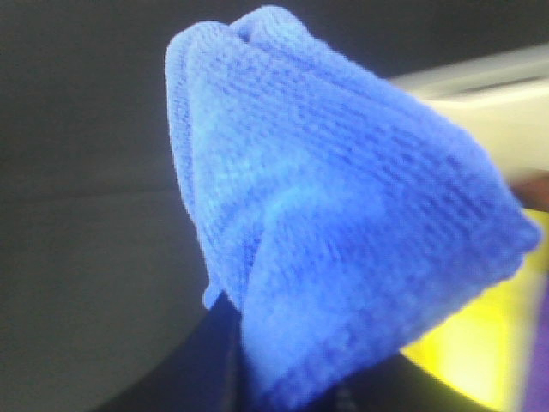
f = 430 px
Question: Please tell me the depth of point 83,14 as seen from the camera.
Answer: The camera sees point 83,14 at a depth of 69.4cm.

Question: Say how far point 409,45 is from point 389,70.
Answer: The vector from point 409,45 to point 389,70 has a length of 4.0cm.

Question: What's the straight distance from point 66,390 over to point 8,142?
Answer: The distance of point 66,390 from point 8,142 is about 38.1cm.

